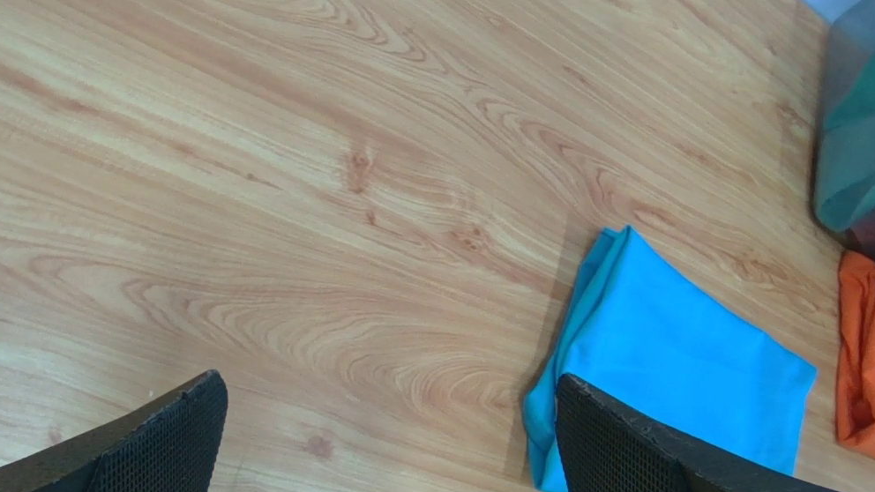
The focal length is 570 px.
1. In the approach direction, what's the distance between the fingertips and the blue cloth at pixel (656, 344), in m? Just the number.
0.173
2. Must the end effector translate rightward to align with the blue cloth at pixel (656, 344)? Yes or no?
Yes.
